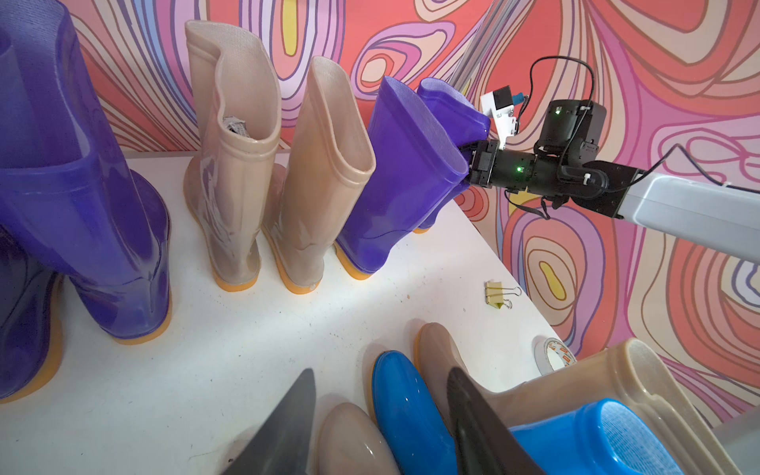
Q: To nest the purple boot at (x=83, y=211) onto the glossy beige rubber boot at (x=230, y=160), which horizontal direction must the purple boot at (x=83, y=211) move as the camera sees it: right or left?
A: right
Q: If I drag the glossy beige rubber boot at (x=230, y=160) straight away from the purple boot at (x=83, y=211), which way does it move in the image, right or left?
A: right
